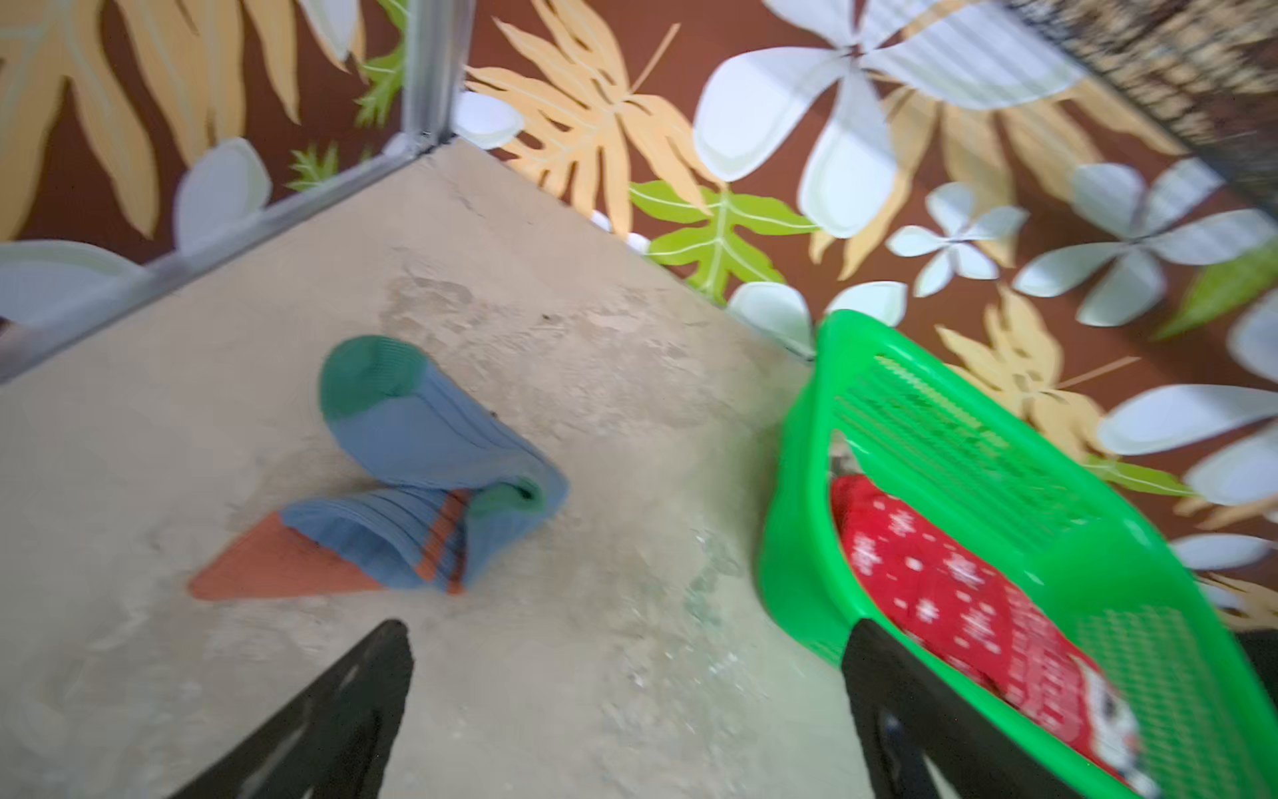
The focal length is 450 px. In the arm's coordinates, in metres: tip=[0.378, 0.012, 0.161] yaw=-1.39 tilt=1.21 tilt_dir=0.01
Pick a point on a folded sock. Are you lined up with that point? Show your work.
Folded sock: at (428, 477)
Going straight down, the gripper lands at: (496, 725)
Offset right in the image: about -0.056 m
Offset up in the image: about 0.092 m
Image right, in the arm's axes = (cos(yaw), sin(yaw)) = (cos(-1.39), sin(-1.39)) = (0.180, -0.984)
Image up, in the arm's axes = (-sin(yaw), cos(yaw)) = (0.984, 0.180)
Move = offset right * image right + offset up * image up = -0.056 * (0.180, -0.984) + 0.092 * (0.984, 0.180) = (0.080, 0.072) m
Target = tip + move = (0.378, 0.012) + (0.080, 0.072) = (0.458, 0.084) m
Length of the move = sqrt(0.080^2 + 0.072^2) = 0.108 m
Lined up (within 0.02 m)? 0.108 >= 0.02, so no
